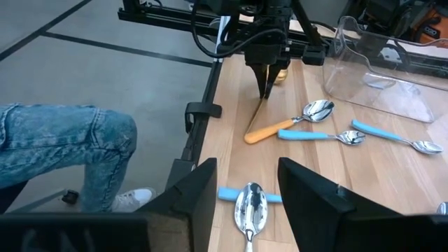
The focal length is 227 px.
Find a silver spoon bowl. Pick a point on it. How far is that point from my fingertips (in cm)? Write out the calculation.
Where the fingertips would meet: pixel (248, 164), depth: about 10.9 cm
Silver spoon bowl: pixel (250, 208), depth: about 27.8 cm
Forward = object depth - fingertip depth = 27.8 - 10.9 = 16.9 cm
Right of the fingertips: about 1.8 cm
Down from the fingertips: about 8.3 cm
Distance = sqrt(forward^2 + right^2 + down^2) = sqrt(16.9^2 + 1.8^2 + 8.3^2) = 18.9 cm
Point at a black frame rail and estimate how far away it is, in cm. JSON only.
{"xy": [203, 112], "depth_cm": 38.5}
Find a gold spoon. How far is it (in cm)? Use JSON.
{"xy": [260, 109], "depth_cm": 41.8}
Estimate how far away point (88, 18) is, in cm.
212.9
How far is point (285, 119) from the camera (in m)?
0.407
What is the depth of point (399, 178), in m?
0.355
